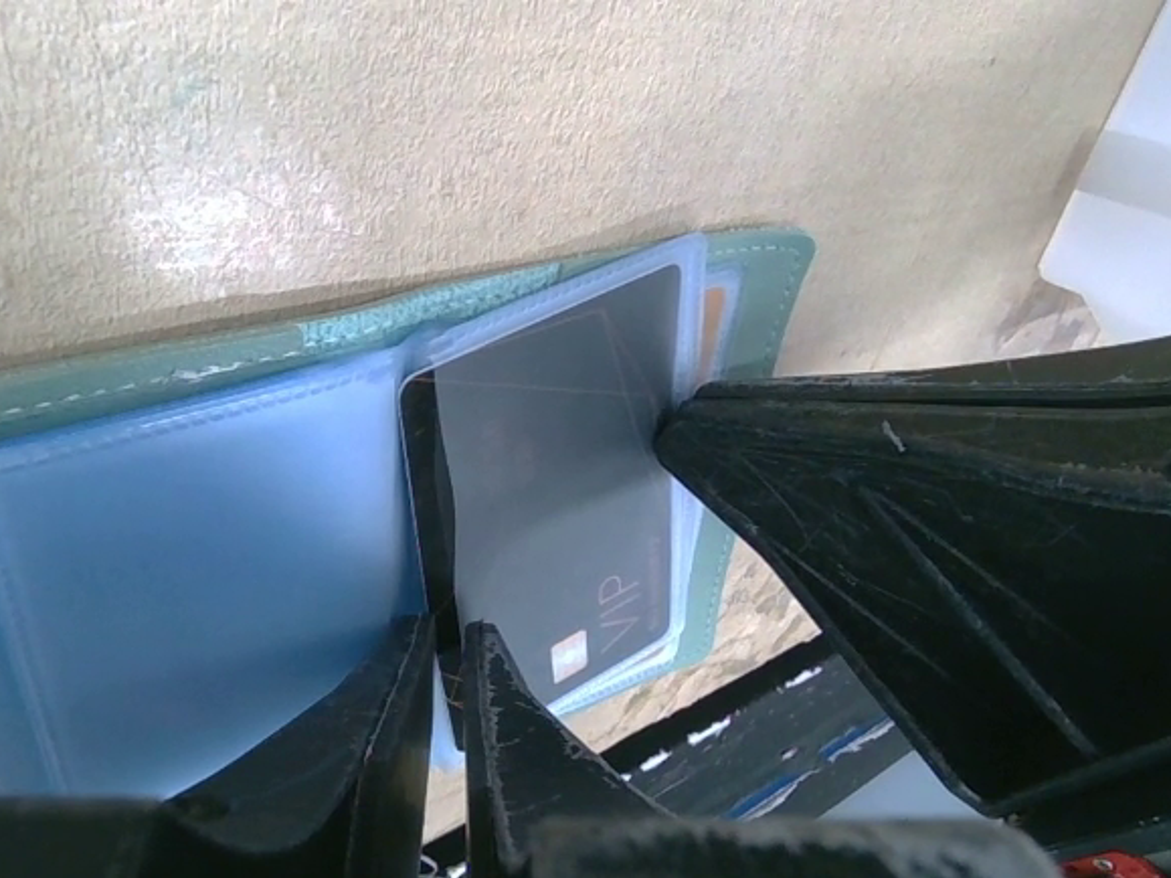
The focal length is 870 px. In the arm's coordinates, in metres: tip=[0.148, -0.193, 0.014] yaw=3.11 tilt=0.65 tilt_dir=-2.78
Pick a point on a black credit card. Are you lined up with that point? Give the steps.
Black credit card: pixel (534, 466)
Spot straight below the gripper: (428, 616)
Error right in the image ≈ 0.020 m
Error up in the image ≈ 0.025 m
Image right, in the arm's axes = (cos(yaw), sin(yaw)) = (cos(3.11), sin(3.11)) = (-1.000, 0.032)
Image up, in the arm's axes = (-sin(yaw), cos(yaw)) = (-0.032, -1.000)
Move = error right × image right + error up × image up = 0.020 × (-1.000, 0.032) + 0.025 × (-0.032, -1.000) = (-0.021, -0.024) m
Goal = tip + move = (0.148, -0.193) + (-0.021, -0.024) = (0.127, -0.217) m
Distance to move = √((-0.021)² + (-0.024)²) = 0.032 m
Lined up (within 0.02 m)? 0.032 ≥ 0.02, so no
